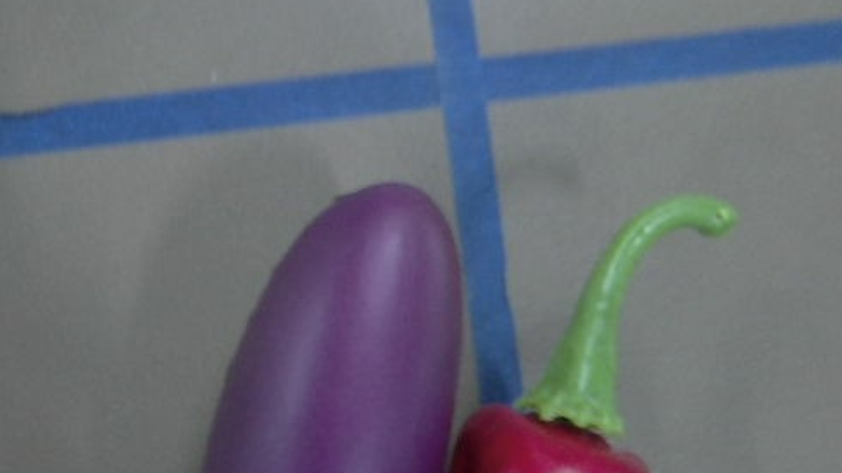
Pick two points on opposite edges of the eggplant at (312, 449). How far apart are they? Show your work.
Physical size ≈ 4.1 cm
Opposite edges: (210, 436), (443, 467)
Apparent size = sqrt((443 - 210)^2 + (467 - 436)^2) = 235 px
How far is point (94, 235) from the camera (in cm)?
17.1
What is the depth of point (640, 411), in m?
0.178
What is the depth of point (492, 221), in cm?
17.5
